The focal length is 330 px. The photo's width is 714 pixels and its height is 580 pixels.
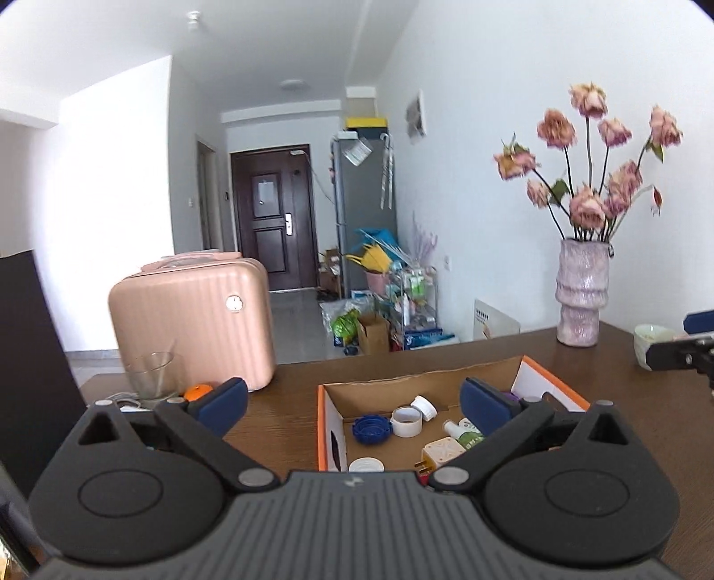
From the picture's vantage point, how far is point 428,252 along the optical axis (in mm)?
2335

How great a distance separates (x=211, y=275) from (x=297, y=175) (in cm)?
442.9

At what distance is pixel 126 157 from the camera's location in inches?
85.19

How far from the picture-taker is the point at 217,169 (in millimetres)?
3820

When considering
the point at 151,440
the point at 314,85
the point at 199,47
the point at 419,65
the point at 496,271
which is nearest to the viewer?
the point at 151,440

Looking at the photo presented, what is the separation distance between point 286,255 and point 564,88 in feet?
14.342

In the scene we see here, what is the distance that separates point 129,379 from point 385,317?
2229mm

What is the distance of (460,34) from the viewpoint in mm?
1242

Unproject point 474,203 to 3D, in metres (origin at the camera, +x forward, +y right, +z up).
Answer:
(1.549, 0.598, 0.476)

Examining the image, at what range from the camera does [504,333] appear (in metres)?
1.368

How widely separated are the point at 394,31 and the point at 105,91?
2.629 metres

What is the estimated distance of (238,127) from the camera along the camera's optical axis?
13.729ft

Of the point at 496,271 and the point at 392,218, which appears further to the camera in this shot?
the point at 392,218

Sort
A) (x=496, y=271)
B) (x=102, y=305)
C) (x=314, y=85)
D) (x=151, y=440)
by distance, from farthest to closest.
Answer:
(x=314, y=85)
(x=102, y=305)
(x=496, y=271)
(x=151, y=440)

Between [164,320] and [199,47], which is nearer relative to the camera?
[164,320]

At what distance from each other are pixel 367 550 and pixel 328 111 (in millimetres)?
4845

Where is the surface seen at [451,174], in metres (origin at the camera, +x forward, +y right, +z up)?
(1.762, 0.551, 0.709)

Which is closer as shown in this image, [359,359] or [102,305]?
[359,359]

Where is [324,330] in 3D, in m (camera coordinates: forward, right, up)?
(3.268, -0.302, -0.320)

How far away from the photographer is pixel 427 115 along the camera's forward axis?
193.2 centimetres

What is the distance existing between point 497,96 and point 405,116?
4.289 ft

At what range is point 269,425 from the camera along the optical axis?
1.562 feet

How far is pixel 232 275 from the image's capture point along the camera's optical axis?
1.671 ft
